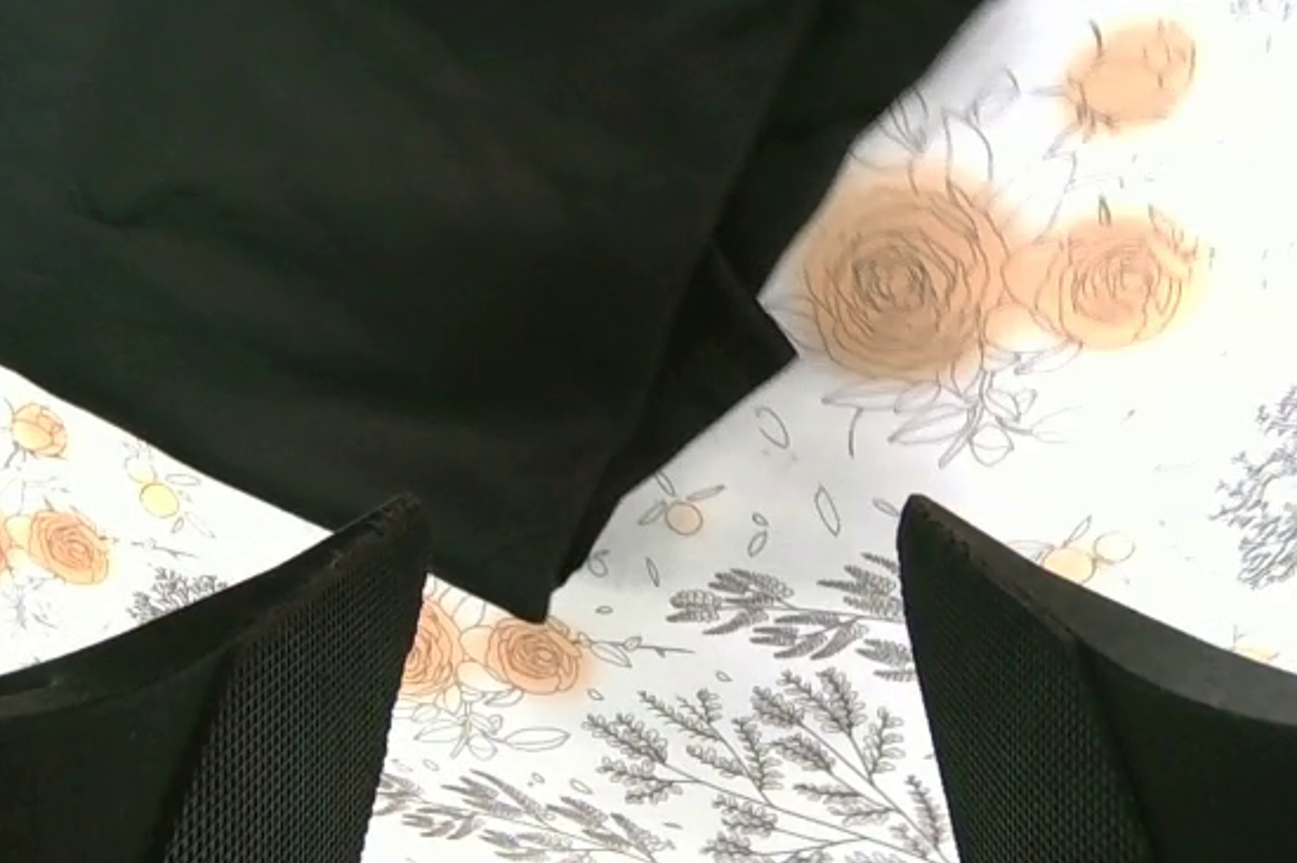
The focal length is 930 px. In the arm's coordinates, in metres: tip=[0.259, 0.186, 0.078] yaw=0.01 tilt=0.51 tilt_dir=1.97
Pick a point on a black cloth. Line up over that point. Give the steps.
Black cloth: pixel (371, 159)
Where the gripper would land: (714, 395)
Offset right in the image ≈ -0.064 m
Offset up in the image ≈ 0.050 m
Image right, in the arm's axes = (cos(yaw), sin(yaw)) = (cos(0.01), sin(0.01)) = (1.000, 0.010)
Image up, in the arm's axes = (-sin(yaw), cos(yaw)) = (-0.010, 1.000)
Move = offset right · image right + offset up · image up = -0.064 · (1.000, 0.010) + 0.050 · (-0.010, 1.000) = (-0.065, 0.049) m
Target = tip + move = (0.259, 0.186) + (-0.065, 0.049) = (0.194, 0.235) m
Length of the move = √((-0.065)² + 0.049²) = 0.081 m
Already lined up (within 0.02 m)? 0.081 ≥ 0.02, so no
